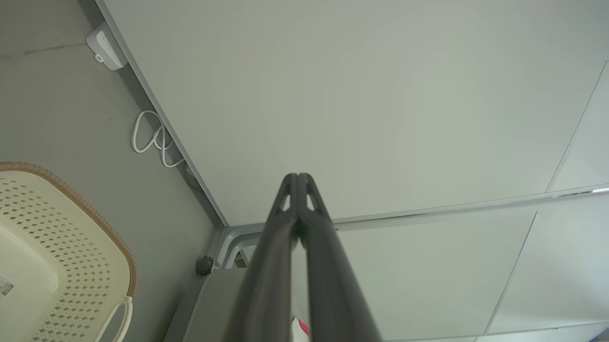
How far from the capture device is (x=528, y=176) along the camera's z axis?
74.6cm

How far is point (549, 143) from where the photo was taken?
0.674m

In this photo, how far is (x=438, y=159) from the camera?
28.43 inches

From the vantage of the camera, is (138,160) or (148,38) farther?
(138,160)

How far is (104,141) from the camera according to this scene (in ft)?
1.808

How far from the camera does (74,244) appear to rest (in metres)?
0.381

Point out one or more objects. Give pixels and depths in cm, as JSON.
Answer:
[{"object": "basket", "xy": [52, 247], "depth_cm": 37.8}]

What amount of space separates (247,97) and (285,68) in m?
0.130

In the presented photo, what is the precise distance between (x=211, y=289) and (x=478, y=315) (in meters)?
1.452

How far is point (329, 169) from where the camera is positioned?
75.9cm

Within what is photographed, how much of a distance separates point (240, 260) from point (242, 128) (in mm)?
691

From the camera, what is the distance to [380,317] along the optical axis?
1.247 m

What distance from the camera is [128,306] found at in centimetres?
37.3

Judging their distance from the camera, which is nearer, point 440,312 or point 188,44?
point 188,44

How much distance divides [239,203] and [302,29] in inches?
24.11

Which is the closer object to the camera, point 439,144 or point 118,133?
point 118,133

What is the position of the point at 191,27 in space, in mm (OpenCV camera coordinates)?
(-267, -320, 538)

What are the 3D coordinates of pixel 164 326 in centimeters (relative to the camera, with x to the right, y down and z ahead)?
(-39.7, 46.3, 63.3)
